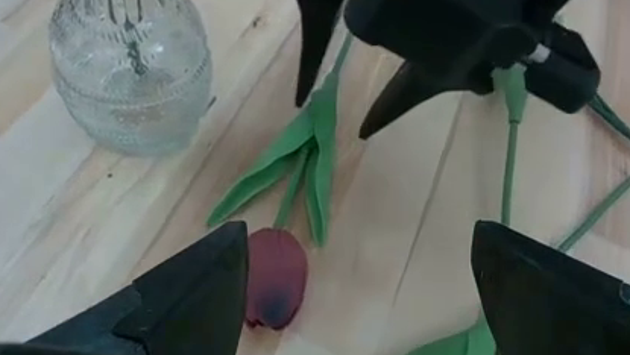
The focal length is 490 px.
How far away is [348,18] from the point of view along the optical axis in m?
0.16

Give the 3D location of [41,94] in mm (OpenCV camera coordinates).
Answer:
(-153, -46, 273)

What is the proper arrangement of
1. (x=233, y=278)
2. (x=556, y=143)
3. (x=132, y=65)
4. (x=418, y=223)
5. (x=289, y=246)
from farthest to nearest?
1. (x=556, y=143)
2. (x=418, y=223)
3. (x=289, y=246)
4. (x=132, y=65)
5. (x=233, y=278)

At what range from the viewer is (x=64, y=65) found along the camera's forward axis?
0.21 meters

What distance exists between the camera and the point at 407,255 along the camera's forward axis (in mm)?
268

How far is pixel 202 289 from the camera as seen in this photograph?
0.08 m

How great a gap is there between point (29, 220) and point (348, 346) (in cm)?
16.6

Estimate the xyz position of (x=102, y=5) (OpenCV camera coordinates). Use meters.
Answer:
(-0.083, -0.067, 0.189)

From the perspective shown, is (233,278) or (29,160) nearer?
(233,278)

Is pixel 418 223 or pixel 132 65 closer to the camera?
pixel 132 65

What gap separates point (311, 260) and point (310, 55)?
104 mm

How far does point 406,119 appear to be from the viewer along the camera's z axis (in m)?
0.32

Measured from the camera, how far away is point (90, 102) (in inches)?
8.57

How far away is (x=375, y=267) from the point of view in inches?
10.27

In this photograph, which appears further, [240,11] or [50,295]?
[240,11]

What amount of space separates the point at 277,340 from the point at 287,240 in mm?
48

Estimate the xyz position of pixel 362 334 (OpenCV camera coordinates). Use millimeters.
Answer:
(23, 77, 242)

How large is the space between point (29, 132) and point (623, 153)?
375 mm

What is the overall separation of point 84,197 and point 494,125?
0.25 m

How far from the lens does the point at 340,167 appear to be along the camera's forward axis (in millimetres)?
288

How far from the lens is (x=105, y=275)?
0.764ft

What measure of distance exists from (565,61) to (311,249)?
14.8 cm

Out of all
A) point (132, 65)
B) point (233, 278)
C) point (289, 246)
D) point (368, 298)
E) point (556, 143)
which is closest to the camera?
point (233, 278)
